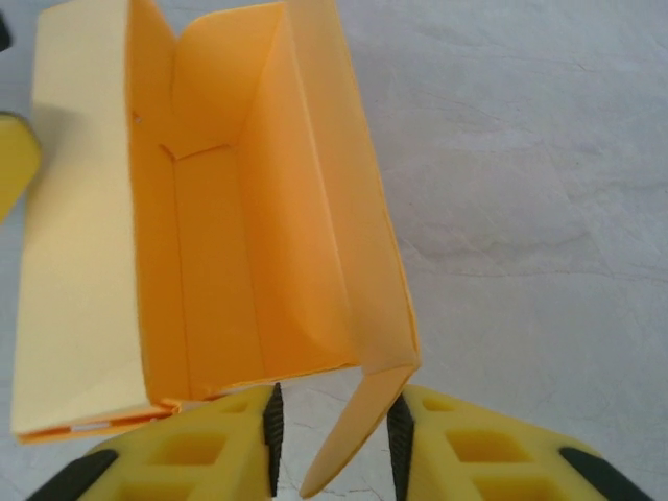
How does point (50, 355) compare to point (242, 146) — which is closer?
point (50, 355)

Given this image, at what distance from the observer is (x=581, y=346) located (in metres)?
0.20

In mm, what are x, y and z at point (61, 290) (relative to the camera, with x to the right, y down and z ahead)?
(-73, 11, 111)

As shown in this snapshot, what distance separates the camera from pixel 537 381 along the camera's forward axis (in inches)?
7.76

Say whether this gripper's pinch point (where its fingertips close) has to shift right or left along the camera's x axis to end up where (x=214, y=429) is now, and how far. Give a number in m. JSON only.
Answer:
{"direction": "left", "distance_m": 0.021}

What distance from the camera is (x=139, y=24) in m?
0.14

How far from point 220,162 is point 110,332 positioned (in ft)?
0.45

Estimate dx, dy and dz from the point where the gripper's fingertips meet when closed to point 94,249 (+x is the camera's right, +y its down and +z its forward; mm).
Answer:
(-67, -36, 20)

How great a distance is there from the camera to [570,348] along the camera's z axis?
202 millimetres

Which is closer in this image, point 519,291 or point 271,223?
point 271,223

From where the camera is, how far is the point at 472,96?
252 millimetres

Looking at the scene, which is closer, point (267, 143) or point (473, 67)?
point (267, 143)

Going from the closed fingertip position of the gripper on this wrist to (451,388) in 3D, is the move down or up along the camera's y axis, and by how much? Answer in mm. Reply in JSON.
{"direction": "down", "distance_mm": 31}

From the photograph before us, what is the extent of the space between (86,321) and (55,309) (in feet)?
0.04

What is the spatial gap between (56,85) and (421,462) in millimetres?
154

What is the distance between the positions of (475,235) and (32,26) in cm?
32.6

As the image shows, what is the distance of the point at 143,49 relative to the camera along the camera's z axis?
14.8cm

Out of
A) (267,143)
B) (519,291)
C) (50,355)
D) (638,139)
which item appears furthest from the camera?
(638,139)

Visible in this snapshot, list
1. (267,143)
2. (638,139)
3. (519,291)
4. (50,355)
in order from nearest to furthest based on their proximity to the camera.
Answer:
(50,355) → (267,143) → (519,291) → (638,139)

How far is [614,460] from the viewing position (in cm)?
18.5

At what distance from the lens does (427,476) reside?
6.2 centimetres

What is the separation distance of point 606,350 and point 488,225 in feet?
0.27

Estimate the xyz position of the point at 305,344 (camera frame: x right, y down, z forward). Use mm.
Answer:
(-9, 34, 152)

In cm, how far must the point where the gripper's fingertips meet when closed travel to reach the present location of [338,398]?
11.1

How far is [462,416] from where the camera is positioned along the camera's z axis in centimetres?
7.2

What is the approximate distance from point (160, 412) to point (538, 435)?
0.09 m

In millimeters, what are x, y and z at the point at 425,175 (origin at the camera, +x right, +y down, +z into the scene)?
(55, -44, 235)
